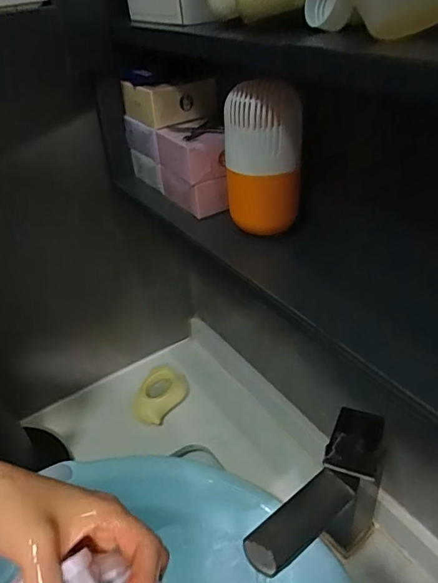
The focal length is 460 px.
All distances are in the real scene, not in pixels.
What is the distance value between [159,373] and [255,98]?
483mm

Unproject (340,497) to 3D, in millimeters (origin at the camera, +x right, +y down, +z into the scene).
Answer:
(114, 192, 430)

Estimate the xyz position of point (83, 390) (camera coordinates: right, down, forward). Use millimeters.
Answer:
(-217, 158, 738)

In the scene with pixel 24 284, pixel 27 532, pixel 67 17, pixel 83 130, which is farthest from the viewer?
pixel 24 284

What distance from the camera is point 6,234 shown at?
0.558 meters

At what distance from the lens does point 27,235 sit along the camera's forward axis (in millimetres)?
593

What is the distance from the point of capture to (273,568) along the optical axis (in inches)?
15.56

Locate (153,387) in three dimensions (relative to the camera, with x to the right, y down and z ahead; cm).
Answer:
(-9.9, 14.5, 69.9)

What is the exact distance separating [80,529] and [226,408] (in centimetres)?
45.3

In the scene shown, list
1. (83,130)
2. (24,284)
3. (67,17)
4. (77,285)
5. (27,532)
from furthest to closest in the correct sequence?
(77,285) → (24,284) → (83,130) → (67,17) → (27,532)

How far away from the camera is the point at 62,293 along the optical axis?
683mm

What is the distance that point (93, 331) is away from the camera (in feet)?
2.413

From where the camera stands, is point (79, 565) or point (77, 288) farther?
point (77, 288)

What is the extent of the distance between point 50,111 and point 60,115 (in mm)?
16

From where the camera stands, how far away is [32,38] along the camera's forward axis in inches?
15.84

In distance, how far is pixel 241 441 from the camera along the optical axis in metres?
0.675

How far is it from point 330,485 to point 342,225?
0.247 meters

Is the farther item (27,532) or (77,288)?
(77,288)

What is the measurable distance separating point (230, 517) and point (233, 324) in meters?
0.289

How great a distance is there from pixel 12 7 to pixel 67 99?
110 mm

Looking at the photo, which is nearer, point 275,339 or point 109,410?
point 275,339

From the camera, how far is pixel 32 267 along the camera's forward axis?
62.4cm

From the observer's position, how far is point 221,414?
0.708 m
